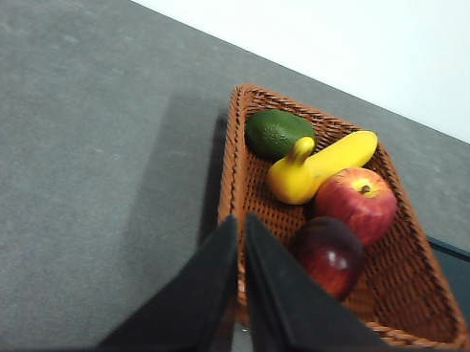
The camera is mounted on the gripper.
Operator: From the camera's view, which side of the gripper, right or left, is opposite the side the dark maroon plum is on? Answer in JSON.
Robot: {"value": "left"}
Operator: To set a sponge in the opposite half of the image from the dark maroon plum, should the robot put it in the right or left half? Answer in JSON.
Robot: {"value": "left"}
